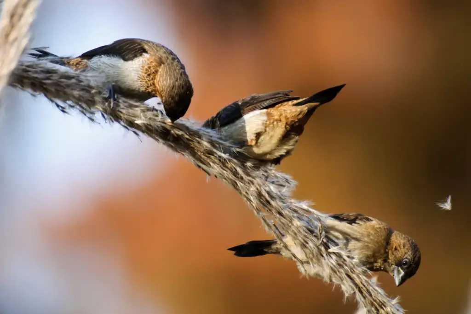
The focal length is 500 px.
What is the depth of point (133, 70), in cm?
23.2
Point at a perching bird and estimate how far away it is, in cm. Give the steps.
Position in the image: (354, 242)
Edges: (230, 248), (419, 251)
Apparent size = sqrt((419 - 230)^2 + (251 - 248)^2) = 189 px
Actual size: about 10.2 cm
Distance from the camera = focal length * actual size / apparent size = 500 * 10.2 / 189 = 27.0 cm
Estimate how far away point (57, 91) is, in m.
0.171
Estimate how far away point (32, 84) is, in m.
0.169
